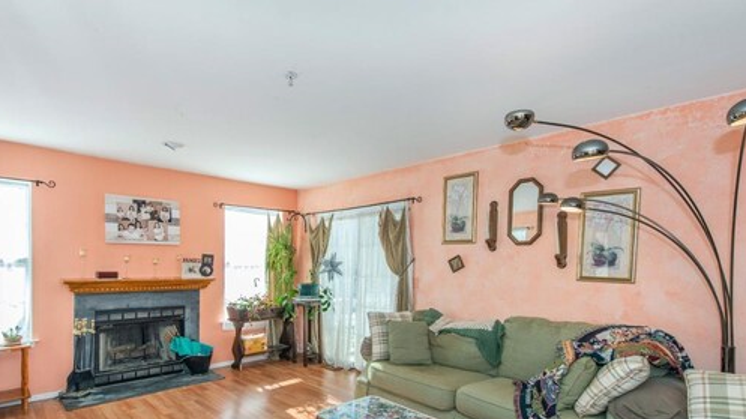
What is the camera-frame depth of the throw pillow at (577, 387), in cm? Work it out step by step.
Opposite edges: (591, 358), (557, 409)
Physical size across the line of sight ≈ 38.5 cm
Apparent size = sqrt((591 - 557)^2 + (409 - 358)^2) = 61 px
Focal length ≈ 380 px
Distance = focal length * physical size / apparent size = 380 * 38.5 / 61 = 239.8 cm
